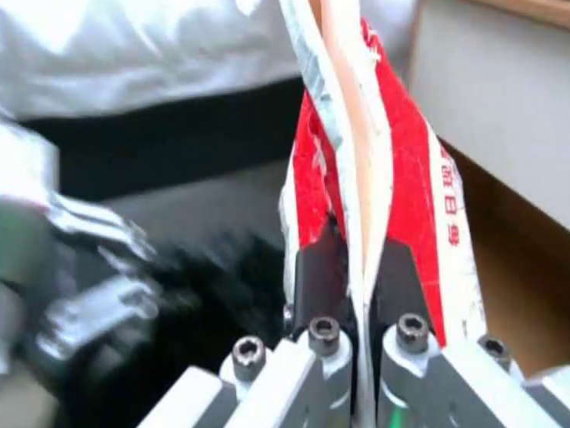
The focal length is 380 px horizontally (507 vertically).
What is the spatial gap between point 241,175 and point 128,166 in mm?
189

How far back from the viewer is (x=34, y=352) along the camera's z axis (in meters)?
0.194

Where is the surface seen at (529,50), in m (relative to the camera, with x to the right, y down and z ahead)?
(0.277, -0.139, 0.409)

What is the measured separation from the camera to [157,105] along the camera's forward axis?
54.0cm

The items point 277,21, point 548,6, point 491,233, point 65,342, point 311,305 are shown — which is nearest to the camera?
point 311,305

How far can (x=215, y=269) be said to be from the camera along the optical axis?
0.831 feet

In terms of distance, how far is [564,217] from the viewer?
395 mm

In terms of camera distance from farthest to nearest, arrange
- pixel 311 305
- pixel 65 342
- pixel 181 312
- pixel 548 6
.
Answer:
pixel 548 6 > pixel 181 312 > pixel 65 342 > pixel 311 305

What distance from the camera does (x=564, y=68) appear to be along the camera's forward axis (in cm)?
37.7

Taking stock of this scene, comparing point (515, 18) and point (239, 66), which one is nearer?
point (515, 18)

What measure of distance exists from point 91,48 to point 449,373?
479 mm

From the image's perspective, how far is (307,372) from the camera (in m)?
0.076

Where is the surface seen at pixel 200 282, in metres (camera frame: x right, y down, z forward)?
(-0.056, 0.035, 0.252)

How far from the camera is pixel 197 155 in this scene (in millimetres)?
616

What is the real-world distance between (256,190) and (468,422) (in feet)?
2.186

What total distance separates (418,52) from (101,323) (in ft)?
1.780

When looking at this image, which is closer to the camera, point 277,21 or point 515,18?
point 515,18

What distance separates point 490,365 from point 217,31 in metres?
0.479

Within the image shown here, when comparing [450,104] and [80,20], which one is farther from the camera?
[450,104]

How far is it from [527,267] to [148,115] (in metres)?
0.694

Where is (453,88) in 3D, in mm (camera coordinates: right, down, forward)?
(241, -134, 524)

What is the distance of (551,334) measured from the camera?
1.848ft

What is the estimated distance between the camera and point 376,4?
0.604m
